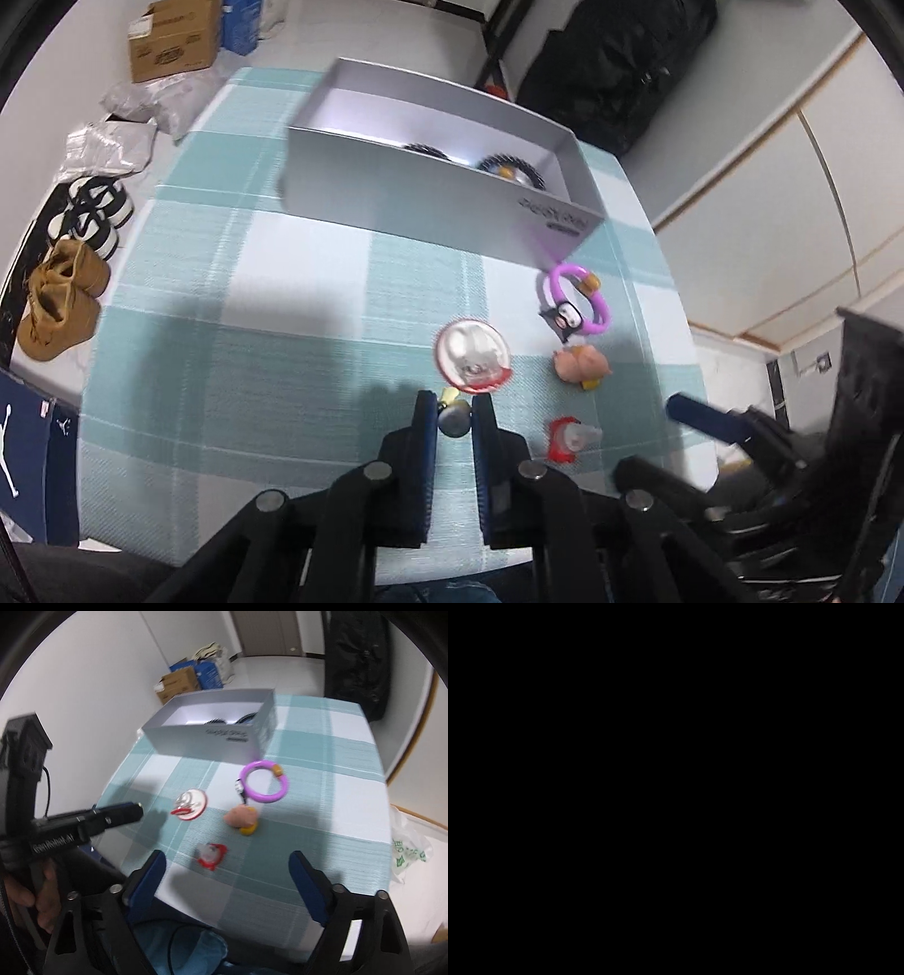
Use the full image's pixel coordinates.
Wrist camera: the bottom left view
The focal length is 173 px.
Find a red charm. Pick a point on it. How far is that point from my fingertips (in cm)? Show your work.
Where the fingertips would meet: pixel (229, 852), depth ≈ 12.9 cm
Red charm: pixel (211, 855), depth ≈ 15.2 cm
Ahead = object depth - fingertip depth = 15.2 - 12.9 = 2.3 cm
Right of the fingertips ≈ -1.6 cm
Down from the fingertips ≈ 0.9 cm
Total distance = √(ahead² + right² + down²) = √(2.3² + (-1.6)² + 0.9²) = 2.9 cm
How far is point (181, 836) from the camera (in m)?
0.183
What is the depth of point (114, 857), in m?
0.192
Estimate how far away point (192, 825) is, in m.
0.186
